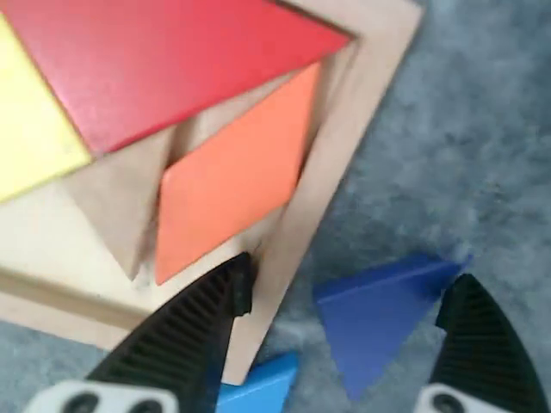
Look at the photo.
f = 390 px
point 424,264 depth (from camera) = 117 millimetres
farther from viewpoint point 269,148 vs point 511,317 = point 511,317
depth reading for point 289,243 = 118 millimetres
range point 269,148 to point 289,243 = 30 millimetres
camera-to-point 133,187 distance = 111 millimetres
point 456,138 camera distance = 108 millimetres
